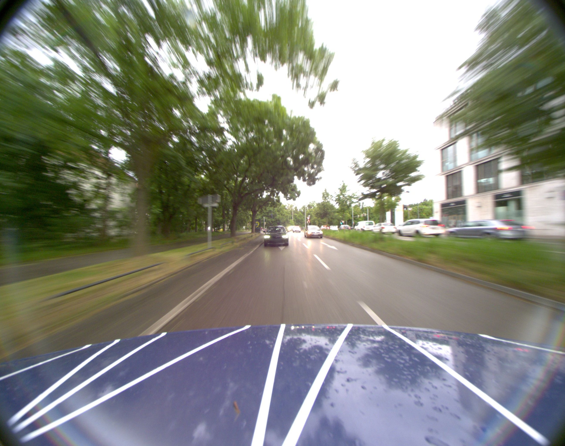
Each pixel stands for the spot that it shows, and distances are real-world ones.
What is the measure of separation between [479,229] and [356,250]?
24.8 ft

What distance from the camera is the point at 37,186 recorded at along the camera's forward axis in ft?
31.9

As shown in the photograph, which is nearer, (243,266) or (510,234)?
(243,266)

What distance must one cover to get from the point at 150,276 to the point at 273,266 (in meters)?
4.01

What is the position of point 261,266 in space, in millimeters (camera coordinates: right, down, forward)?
(-899, 1629, 7927)

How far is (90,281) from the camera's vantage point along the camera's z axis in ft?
16.1

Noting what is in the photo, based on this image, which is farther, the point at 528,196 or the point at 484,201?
the point at 484,201

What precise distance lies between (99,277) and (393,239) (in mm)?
12610

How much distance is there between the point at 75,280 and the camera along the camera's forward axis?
4.96m

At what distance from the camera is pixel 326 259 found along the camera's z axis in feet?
29.6

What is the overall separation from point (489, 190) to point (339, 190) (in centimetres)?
1642

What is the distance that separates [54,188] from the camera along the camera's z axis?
351 inches

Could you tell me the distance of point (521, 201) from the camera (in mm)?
21826

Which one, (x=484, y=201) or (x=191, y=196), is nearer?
(x=191, y=196)

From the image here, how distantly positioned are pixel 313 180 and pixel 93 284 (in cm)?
1737

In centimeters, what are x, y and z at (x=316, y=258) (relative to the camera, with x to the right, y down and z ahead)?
(157, 157, 945)

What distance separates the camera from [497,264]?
5393mm

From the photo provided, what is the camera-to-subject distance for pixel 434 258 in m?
7.50

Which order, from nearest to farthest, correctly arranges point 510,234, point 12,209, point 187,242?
point 12,209
point 510,234
point 187,242

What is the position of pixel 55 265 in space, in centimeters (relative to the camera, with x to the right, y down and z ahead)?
(-810, 143, 705)

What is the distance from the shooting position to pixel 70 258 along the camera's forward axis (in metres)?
8.23

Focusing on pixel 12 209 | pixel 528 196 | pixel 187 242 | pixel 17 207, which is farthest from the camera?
pixel 528 196

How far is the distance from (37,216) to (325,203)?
26.3 m
